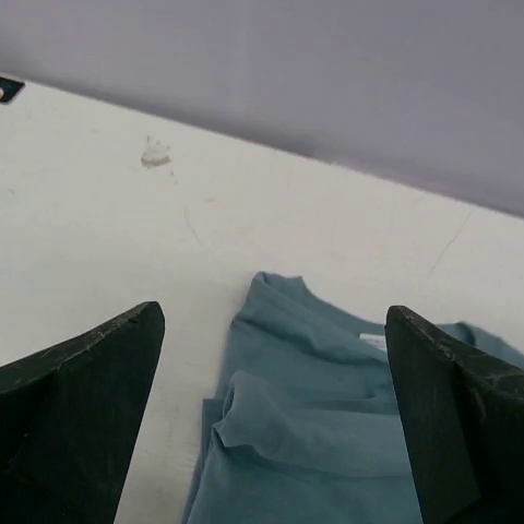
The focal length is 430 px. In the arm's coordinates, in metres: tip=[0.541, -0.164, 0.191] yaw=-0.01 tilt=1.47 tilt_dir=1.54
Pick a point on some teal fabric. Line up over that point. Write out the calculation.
Teal fabric: at (304, 441)
Going straight down, the gripper lands at: (237, 417)
Error right in the picture ≈ 0.045 m
Error up in the picture ≈ -0.012 m
Picture right, in the arm's axes = (cos(yaw), sin(yaw)) = (cos(-0.01), sin(-0.01)) = (1.000, -0.010)
Picture up, in the arm's axes = (-sin(yaw), cos(yaw)) = (0.010, 1.000)
Move = error right × picture right + error up × picture up = 0.045 × (1.000, -0.010) + (-0.012) × (0.010, 1.000) = (0.045, -0.012) m
New position = tip + move = (0.541, -0.164) + (0.045, -0.012) = (0.586, -0.176) m
Distance to move = √(0.045² + (-0.012)²) = 0.047 m
Lined up before moving (within 0.02 m)? 0.047 ≥ 0.02, so no
